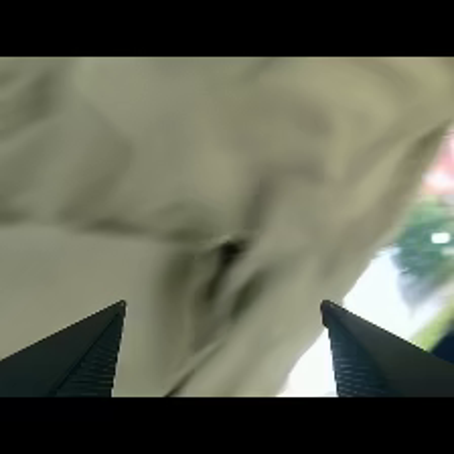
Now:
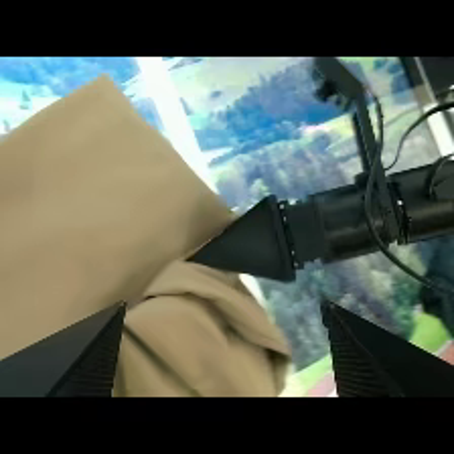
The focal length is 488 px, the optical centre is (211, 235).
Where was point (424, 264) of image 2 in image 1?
out of view
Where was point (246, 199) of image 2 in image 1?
out of view
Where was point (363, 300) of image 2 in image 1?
out of view
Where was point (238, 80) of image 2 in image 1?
out of view
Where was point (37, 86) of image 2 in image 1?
out of view
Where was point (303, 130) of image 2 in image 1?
out of view
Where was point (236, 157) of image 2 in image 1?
out of view
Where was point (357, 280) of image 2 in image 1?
out of view
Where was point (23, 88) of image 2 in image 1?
out of view
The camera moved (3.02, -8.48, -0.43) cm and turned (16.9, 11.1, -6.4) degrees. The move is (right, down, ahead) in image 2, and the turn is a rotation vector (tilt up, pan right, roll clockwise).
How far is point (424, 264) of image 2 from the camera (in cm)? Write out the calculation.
Same point in image 1: out of view, so can't triangulate
Estimated depth ≈ 65.2 cm
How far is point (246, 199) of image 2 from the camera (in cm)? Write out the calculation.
Same point in image 1: out of view, so can't triangulate
Estimated depth ≈ 48.3 cm
